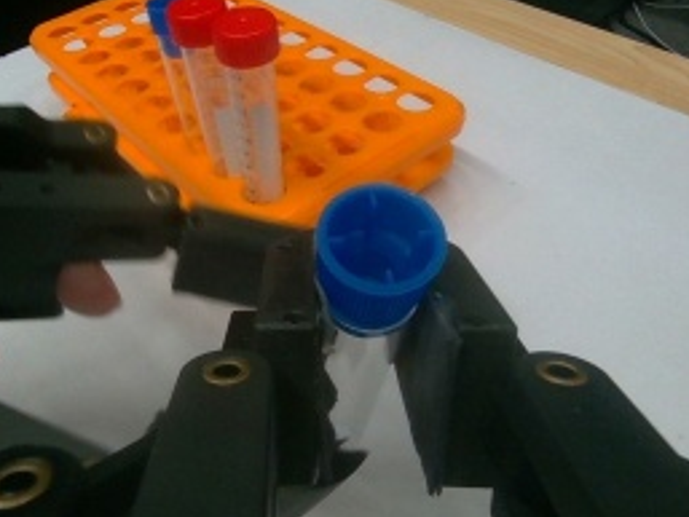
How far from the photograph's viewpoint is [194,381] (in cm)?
6.8

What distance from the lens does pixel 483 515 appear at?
19.6 centimetres

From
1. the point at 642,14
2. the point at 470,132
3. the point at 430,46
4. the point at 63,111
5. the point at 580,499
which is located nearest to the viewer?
the point at 580,499

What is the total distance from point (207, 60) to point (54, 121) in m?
0.08

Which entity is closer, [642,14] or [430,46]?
[430,46]

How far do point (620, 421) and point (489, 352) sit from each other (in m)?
0.02

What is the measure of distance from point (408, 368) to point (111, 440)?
0.16 m

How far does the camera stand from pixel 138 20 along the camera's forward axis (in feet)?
1.14

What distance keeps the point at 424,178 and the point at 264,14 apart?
12.8 centimetres

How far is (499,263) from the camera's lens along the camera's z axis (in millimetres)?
268

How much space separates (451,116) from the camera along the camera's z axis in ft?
0.87

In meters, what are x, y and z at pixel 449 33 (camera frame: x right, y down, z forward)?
(0.072, -0.157, 0.409)

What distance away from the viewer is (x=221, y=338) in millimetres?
243

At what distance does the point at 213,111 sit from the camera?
21.2cm

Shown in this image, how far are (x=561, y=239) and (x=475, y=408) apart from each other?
21.7 centimetres

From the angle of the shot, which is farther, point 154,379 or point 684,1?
point 684,1

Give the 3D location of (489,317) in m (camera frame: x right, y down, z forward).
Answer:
(0.019, 0.008, 0.078)

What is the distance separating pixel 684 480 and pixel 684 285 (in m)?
0.23

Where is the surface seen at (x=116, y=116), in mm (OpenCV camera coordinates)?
(-113, -71, 281)

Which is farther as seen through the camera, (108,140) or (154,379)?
(154,379)

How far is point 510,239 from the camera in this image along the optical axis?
0.28m

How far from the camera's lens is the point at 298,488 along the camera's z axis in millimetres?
83

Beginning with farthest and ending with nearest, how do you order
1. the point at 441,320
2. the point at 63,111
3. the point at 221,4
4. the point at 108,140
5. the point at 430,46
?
1. the point at 430,46
2. the point at 63,111
3. the point at 221,4
4. the point at 108,140
5. the point at 441,320
